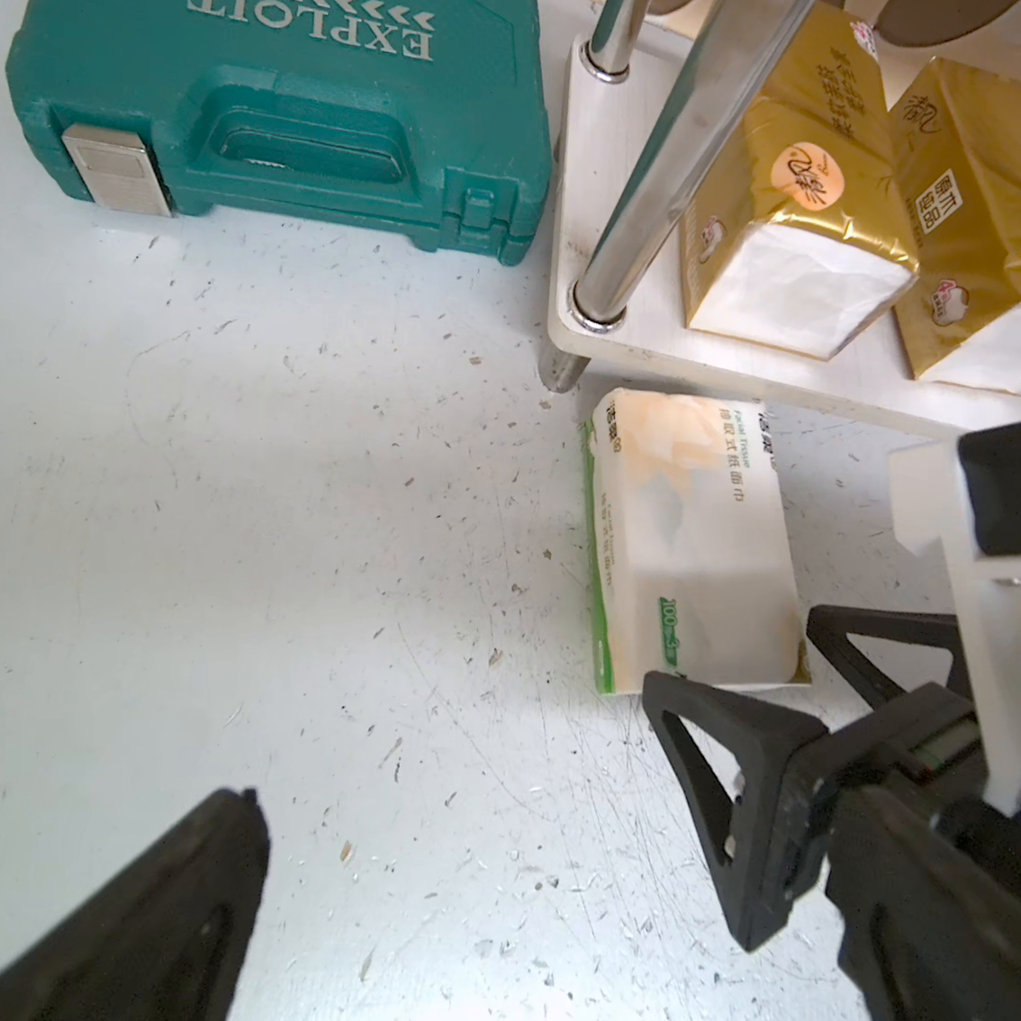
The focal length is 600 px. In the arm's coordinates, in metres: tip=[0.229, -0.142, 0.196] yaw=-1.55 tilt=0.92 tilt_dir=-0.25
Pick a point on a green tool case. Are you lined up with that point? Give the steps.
Green tool case: at (293, 77)
Where the gripper would land if lowered straight down: (408, 778)
Error right in the picture ≈ -0.088 m
Error up in the picture ≈ 0.292 m
Picture right, in the arm's axes = (cos(yaw), sin(yaw)) = (cos(-1.55), sin(-1.55)) = (0.021, -1.000)
Picture up, in the arm's axes = (-sin(yaw), cos(yaw)) = (1.000, 0.021)
Move = error right * picture right + error up * picture up = -0.088 * (0.021, -1.000) + 0.292 * (1.000, 0.021) = (0.290, 0.094) m
Target = tip + move = (0.229, -0.142) + (0.290, 0.094) = (0.519, -0.048) m
Length of the move = sqrt(0.290^2 + 0.094^2) = 0.305 m
Lined up (within 0.02 m)? 0.305 >= 0.02, so no
